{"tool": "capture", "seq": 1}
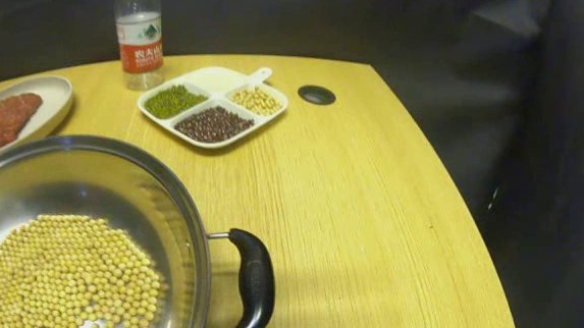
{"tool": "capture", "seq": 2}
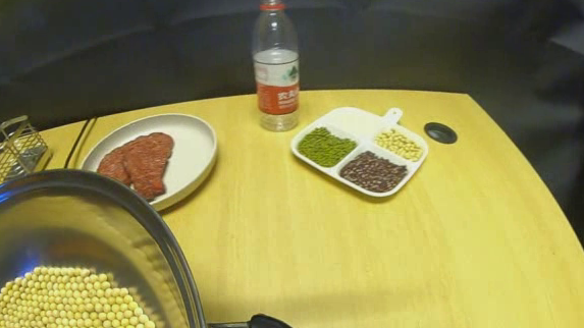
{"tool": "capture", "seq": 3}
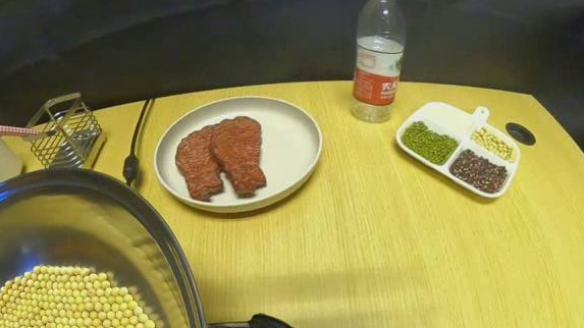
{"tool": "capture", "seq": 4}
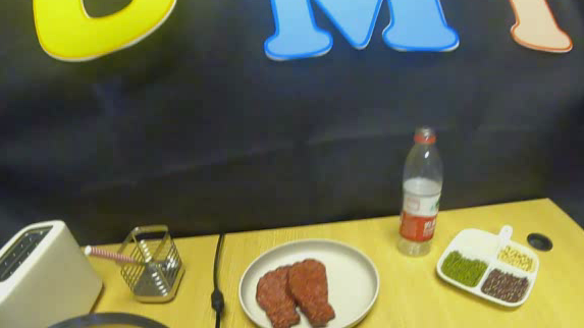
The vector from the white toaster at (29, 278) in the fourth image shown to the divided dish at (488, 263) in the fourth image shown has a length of 66.6 centimeters.
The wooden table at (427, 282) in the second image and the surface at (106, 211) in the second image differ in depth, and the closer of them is the surface at (106, 211) in the second image.
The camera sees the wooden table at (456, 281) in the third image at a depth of 27.4 centimeters.
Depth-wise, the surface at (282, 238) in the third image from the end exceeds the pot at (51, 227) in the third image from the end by 16.0 centimeters.
